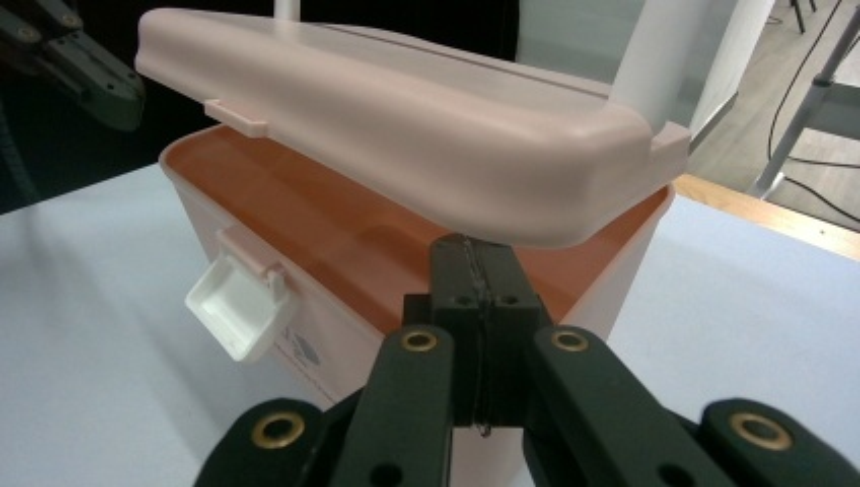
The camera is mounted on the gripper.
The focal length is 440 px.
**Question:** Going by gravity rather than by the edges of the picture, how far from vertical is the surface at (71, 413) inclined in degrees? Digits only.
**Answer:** 90

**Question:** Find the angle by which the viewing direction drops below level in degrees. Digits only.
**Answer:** 41

